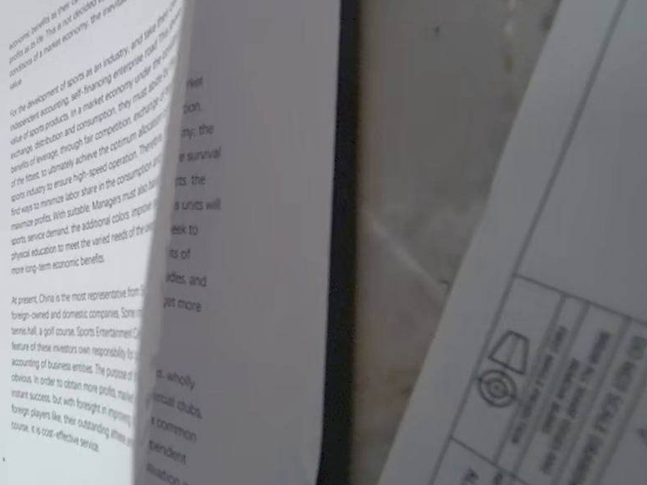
**Question:** Give the depth of point column 233, row 73 relative to the camera. Give it in metres.
**Answer:** 0.144

**Question:** what depth is point column 280, row 165 at
Give it in metres.
**Answer:** 0.136

**Question:** Find the real distance, not the image one, between point column 46, row 365 and point column 536, row 208. Give it in metres.
**Answer:** 0.154

**Question:** How far is point column 46, row 365 from me, looking through this camera? Give it in metres.
**Answer:** 0.181

**Question:** How distant is point column 298, row 391 from point column 384, row 41? Give it in metres.
**Answer:** 0.073

**Question:** Need depth of point column 384, row 41 from the camera. Give it in metres.
**Answer:** 0.127

**Question:** Guess how far point column 536, row 208 is from the lens. Give it in metres.
**Answer:** 0.113

**Question:** Point column 233, row 73 is how far from point column 355, row 292? Give it in metres.
**Answer:** 0.060

